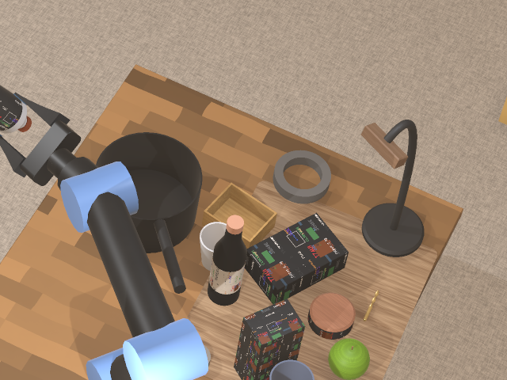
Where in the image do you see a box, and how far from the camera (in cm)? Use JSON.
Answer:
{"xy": [295, 259], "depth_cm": 350.1}

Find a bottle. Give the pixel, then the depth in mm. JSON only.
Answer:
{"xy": [228, 264], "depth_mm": 3379}

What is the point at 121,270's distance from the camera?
3010 millimetres

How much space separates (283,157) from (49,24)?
133.6 centimetres

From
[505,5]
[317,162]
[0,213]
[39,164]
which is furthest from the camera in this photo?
[505,5]

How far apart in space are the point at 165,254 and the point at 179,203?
0.236 m

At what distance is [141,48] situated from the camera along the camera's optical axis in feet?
15.777

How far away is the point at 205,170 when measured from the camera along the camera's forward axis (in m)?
3.667

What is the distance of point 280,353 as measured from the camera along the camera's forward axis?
3316mm

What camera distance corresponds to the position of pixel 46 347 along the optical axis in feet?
11.168

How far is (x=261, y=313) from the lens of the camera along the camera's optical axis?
3.286 metres

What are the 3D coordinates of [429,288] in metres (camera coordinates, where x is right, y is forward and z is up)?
(0.417, 4.479, -0.233)

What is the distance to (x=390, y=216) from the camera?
11.896ft

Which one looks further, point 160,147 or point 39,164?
point 160,147

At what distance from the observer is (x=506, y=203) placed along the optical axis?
4.647 metres

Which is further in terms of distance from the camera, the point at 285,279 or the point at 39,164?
the point at 285,279

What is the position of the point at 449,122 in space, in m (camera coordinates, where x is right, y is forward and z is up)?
(0.494, 4.776, 0.171)

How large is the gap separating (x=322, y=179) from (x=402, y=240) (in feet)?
0.648

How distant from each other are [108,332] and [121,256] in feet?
1.439
